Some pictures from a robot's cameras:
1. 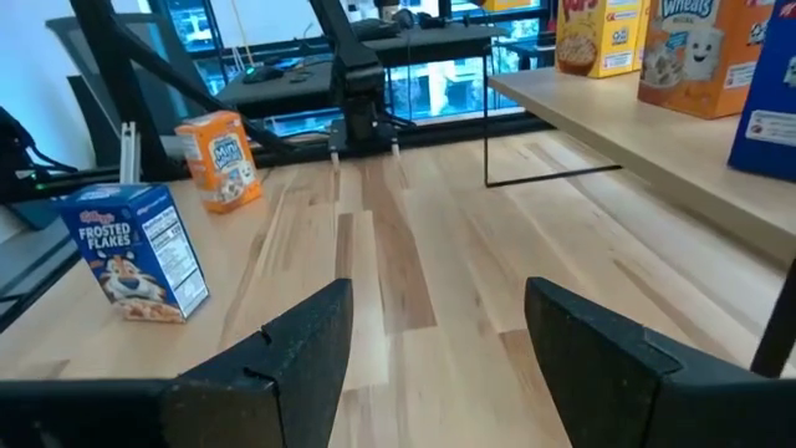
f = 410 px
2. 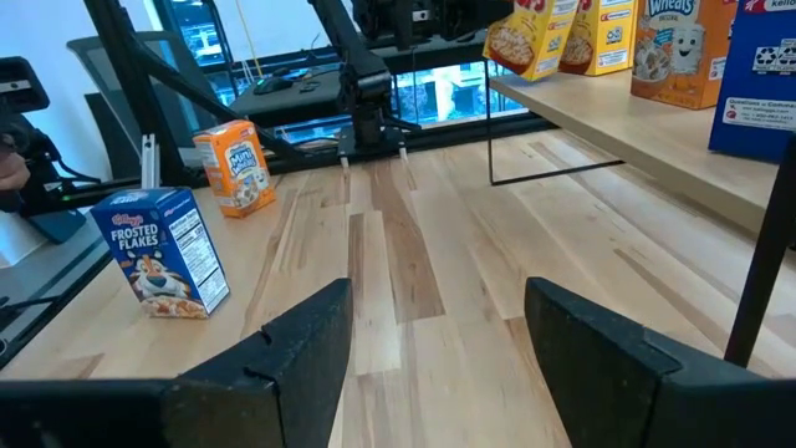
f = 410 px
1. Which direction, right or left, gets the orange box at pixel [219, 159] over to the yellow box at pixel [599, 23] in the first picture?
right
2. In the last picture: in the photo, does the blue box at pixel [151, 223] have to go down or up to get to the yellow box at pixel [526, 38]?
up
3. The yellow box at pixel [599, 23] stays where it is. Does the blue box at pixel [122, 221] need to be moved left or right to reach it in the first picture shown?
right
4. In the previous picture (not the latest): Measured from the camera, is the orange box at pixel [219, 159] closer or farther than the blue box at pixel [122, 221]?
farther
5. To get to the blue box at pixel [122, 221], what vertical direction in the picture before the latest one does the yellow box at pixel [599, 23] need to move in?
down
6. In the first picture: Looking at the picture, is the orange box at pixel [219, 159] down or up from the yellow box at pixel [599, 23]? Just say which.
down
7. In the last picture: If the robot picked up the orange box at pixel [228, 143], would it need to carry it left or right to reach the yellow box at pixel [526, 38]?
right
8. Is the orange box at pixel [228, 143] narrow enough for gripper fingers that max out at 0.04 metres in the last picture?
nope
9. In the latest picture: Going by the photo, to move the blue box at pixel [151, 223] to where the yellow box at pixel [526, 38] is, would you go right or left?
right
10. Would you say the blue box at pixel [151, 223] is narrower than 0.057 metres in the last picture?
nope
